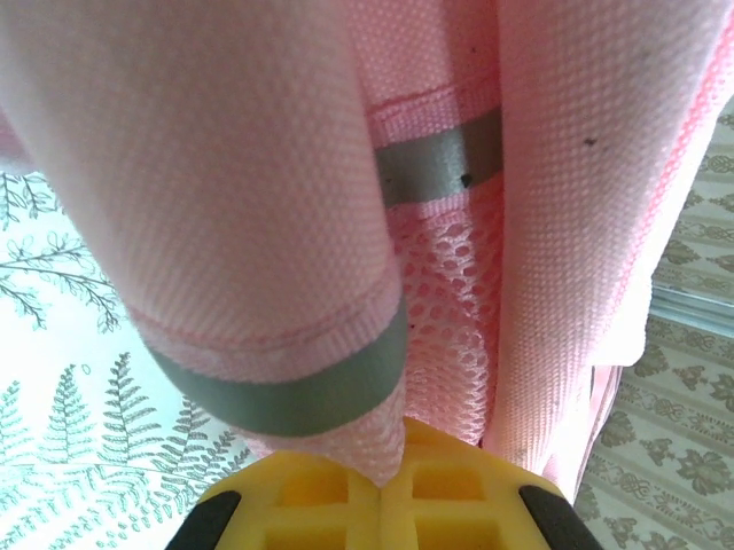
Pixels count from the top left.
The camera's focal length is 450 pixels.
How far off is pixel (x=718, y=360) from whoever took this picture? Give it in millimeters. Around 752 mm
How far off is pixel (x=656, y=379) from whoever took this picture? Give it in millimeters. Around 783 mm
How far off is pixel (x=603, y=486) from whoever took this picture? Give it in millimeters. Around 734 mm
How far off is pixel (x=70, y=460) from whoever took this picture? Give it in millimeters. Around 186 mm
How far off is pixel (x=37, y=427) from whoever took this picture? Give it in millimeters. Around 175 mm
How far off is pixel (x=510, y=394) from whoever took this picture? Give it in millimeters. Around 79 mm
